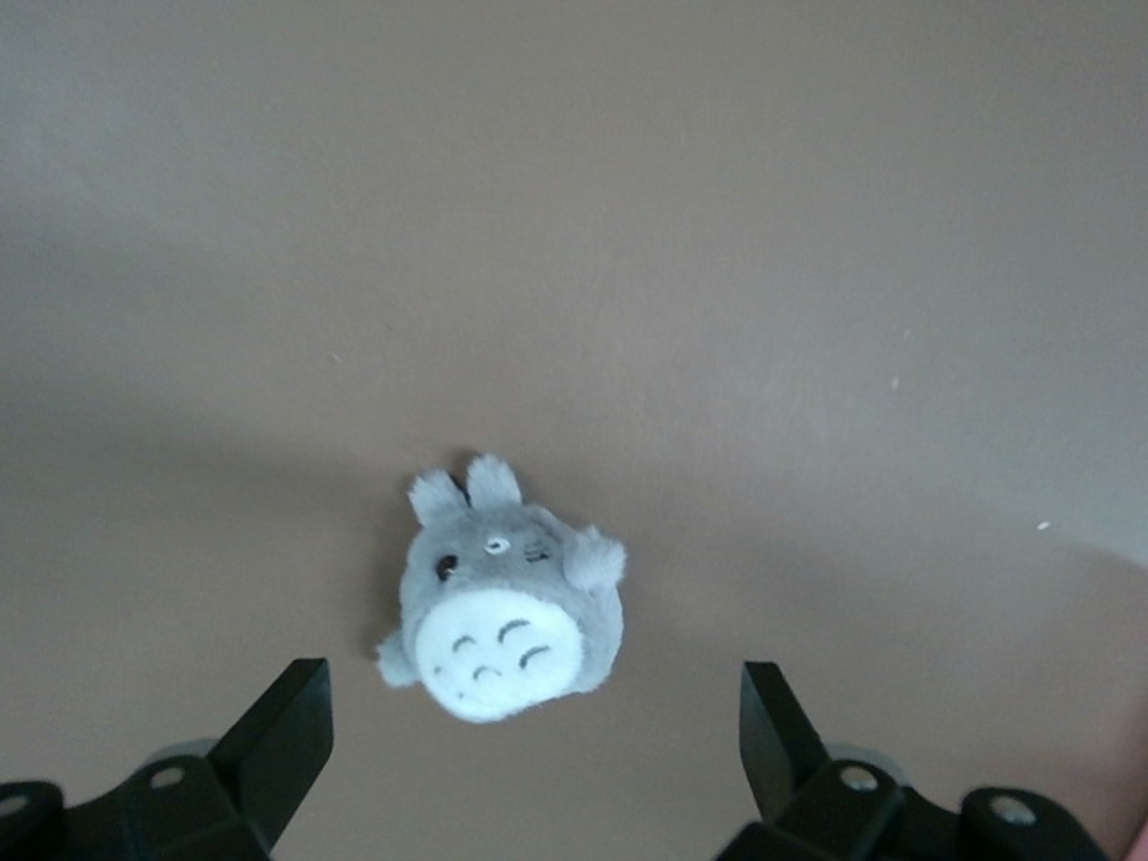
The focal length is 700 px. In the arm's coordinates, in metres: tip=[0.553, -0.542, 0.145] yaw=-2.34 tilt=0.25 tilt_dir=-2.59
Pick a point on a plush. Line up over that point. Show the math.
Plush: pixel (512, 610)
Where the gripper would land: (495, 590)
Offset right in the image ~ 0.005 m
Offset up in the image ~ -0.006 m
Image right, in the arm's axes = (cos(yaw), sin(yaw)) = (cos(-2.34), sin(-2.34)) = (-0.696, -0.718)
Image up, in the arm's axes = (-sin(yaw), cos(yaw)) = (0.718, -0.696)
Move = offset right * image right + offset up * image up = 0.005 * (-0.696, -0.718) + (-0.006) * (0.718, -0.696) = (-0.008, 0.001) m
New position = tip + move = (0.553, -0.542) + (-0.008, 0.001) = (0.545, -0.541) m
Distance to move = sqrt((-0.008)**2 + 0.001**2) = 0.008 m
Lined up before the move (within 0.02 m)? 0.008 < 0.02, so yes
